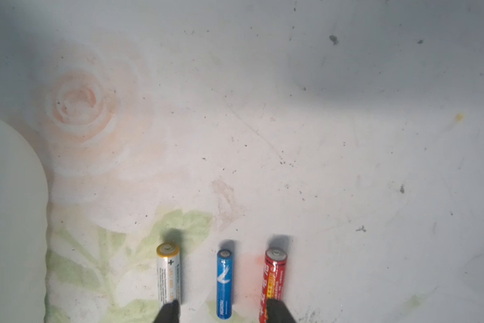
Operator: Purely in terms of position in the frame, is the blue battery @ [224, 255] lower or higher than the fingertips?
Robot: Higher.
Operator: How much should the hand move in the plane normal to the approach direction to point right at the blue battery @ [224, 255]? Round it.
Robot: 0.01 meters right, 0.05 meters down.
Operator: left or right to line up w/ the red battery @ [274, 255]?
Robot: Right.
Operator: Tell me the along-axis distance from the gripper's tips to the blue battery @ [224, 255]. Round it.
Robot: 0.07 meters.
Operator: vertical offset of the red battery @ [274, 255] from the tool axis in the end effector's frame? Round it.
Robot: 0.04 meters down.
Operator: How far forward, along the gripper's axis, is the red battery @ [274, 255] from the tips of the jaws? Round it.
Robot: 0.07 meters.
